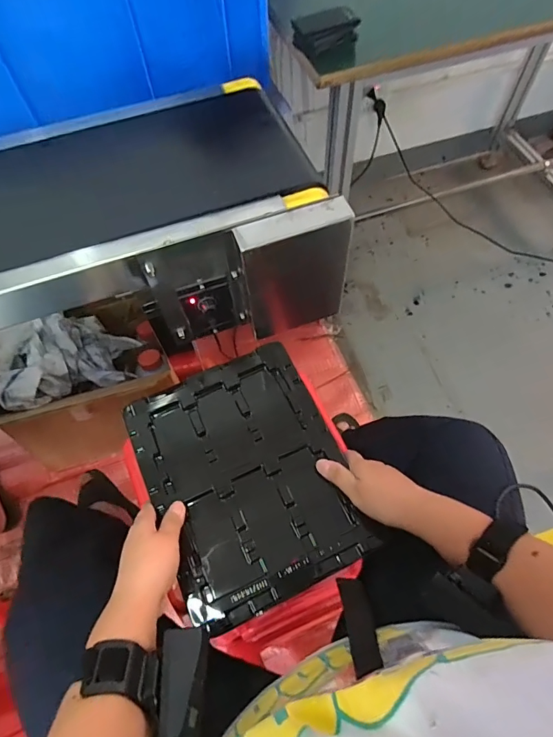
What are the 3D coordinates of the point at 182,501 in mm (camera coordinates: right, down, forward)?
(-104, 148, 464)

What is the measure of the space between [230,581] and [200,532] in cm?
6.1

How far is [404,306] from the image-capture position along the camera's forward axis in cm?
133.4

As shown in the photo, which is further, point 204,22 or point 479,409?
point 479,409

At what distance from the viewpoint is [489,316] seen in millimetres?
1319

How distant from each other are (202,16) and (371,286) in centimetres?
90.1

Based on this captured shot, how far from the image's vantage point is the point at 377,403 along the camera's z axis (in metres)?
1.192

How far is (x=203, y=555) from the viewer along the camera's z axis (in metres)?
0.439

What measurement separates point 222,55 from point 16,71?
0.288 m

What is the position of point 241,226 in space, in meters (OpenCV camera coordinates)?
(-0.036, -0.143, 0.435)

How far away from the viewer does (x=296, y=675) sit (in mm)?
334

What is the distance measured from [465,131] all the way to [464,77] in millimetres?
178

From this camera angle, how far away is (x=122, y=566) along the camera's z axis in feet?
1.267

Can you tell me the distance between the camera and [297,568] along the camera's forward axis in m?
0.440

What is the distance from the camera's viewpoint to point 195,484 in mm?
478

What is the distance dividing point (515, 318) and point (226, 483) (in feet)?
3.915

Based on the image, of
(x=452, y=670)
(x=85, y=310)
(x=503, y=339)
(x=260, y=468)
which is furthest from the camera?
(x=503, y=339)

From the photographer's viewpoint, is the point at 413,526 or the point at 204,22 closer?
the point at 413,526

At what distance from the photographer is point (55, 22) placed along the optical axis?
570 mm

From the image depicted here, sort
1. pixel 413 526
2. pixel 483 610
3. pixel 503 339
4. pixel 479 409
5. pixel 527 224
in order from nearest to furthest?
pixel 483 610 → pixel 413 526 → pixel 479 409 → pixel 503 339 → pixel 527 224

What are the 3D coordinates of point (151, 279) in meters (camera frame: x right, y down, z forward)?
(-0.136, -0.095, 0.463)

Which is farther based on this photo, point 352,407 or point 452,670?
point 352,407

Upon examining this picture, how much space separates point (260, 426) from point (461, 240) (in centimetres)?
124.0
